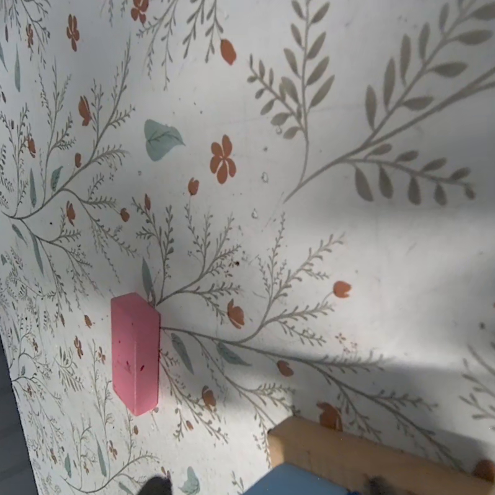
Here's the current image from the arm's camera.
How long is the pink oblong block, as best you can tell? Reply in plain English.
The longest visible dimension of the pink oblong block is 6.6 centimetres.

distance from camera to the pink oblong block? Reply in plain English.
From the viewpoint of this photo, the pink oblong block is 22.4 centimetres away.

